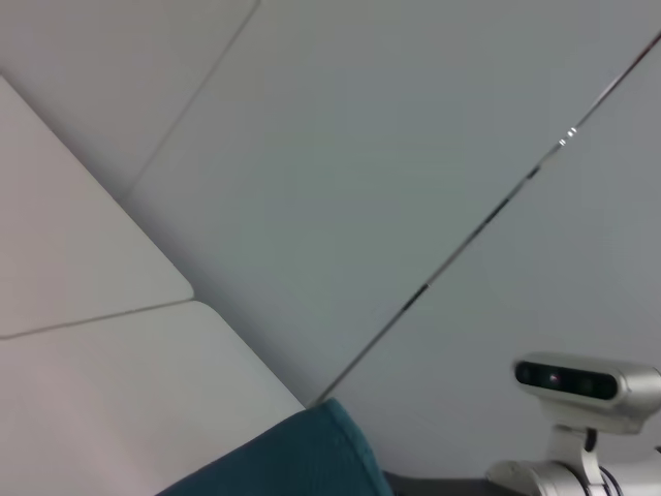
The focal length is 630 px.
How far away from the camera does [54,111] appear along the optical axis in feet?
3.009

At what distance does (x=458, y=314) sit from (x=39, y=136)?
0.601 m

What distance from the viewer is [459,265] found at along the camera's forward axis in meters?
0.729

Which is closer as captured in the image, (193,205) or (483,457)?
(483,457)

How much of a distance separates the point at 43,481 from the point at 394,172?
1.589 ft

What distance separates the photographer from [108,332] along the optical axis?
2.070 ft

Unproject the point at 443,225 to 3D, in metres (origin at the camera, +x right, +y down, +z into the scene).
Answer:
(0.139, -0.031, 0.732)

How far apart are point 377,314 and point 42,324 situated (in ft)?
1.231

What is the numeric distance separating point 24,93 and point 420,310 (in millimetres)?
655

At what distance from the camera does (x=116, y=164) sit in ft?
2.921

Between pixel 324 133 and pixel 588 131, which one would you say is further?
pixel 324 133

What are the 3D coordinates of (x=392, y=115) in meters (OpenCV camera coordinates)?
(0.082, -0.162, 0.743)

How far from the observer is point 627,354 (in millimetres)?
672

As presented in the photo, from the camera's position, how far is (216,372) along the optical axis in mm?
698

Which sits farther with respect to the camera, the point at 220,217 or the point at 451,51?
the point at 220,217

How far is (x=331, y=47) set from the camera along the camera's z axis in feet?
2.507

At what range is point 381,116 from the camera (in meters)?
0.748

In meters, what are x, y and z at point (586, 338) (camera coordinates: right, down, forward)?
(0.283, 0.093, 0.685)

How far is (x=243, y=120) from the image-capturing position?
81.4cm

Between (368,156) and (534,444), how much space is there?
38.3 centimetres

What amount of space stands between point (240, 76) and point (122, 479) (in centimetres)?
51.3
